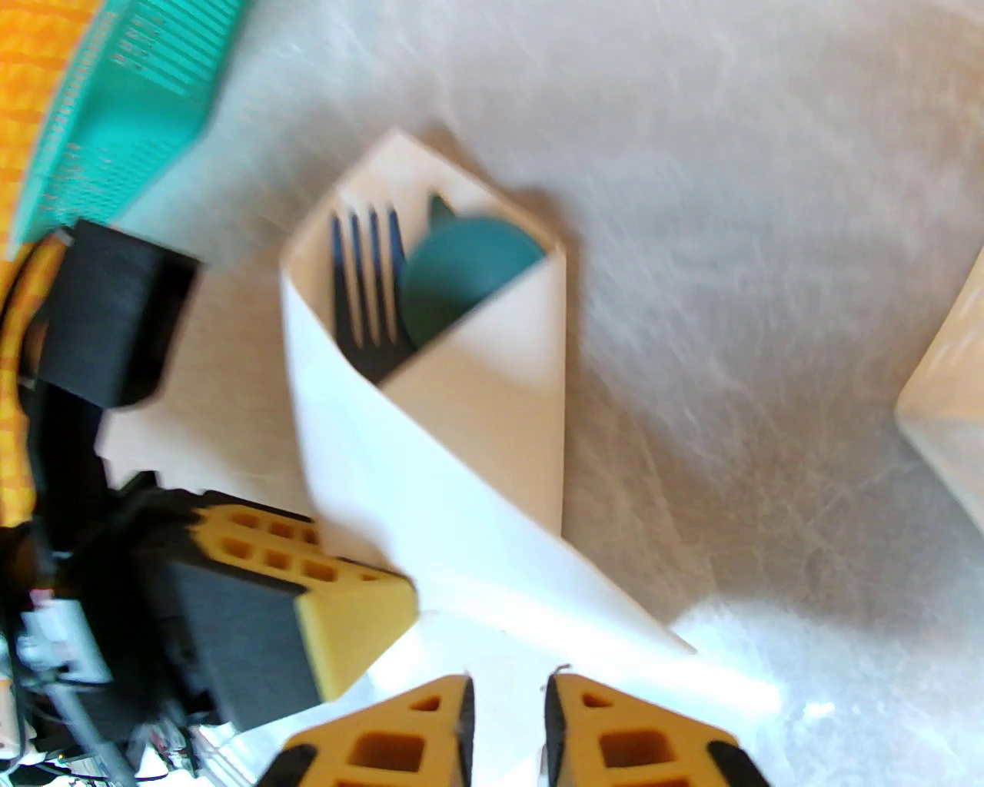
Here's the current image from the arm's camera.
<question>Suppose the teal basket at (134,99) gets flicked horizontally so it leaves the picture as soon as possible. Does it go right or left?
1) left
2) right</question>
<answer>1) left</answer>
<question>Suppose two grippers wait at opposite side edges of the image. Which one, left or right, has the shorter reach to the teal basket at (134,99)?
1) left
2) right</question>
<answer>1) left</answer>
